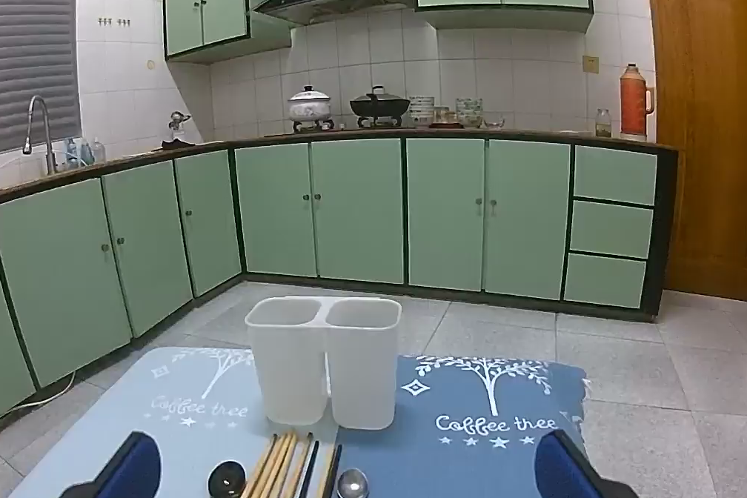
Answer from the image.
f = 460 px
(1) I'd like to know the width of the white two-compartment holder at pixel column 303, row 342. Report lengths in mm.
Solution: 141 mm
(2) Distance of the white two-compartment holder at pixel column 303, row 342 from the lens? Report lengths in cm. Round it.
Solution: 43 cm
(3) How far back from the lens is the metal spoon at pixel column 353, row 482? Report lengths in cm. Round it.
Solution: 39 cm
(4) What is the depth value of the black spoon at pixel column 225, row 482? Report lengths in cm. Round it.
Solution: 38 cm
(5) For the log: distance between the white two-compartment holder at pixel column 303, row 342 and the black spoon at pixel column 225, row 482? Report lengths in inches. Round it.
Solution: 6 in
